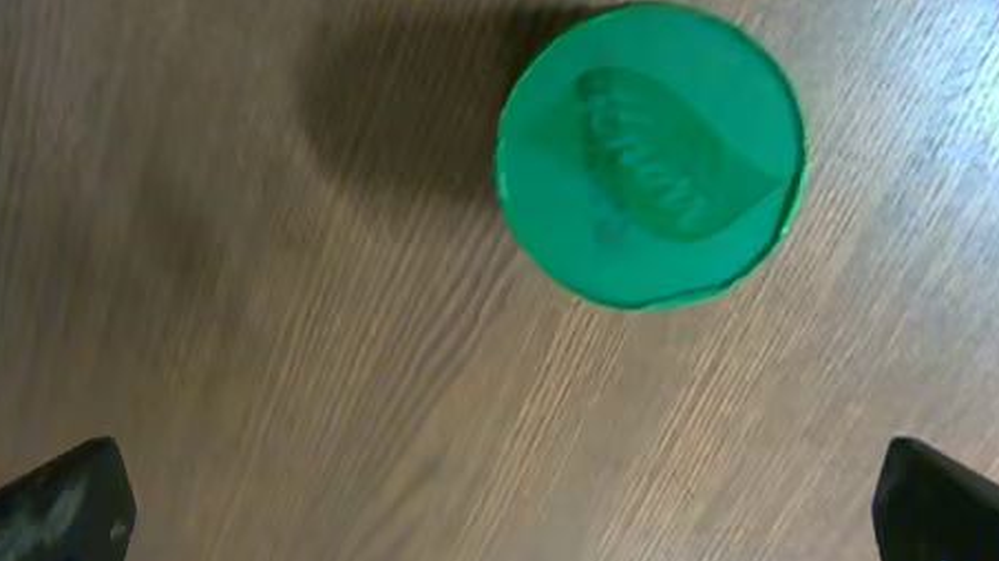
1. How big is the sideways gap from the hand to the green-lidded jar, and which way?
3 cm right, approximately.
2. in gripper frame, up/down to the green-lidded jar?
2 cm up relative to the gripper axis.
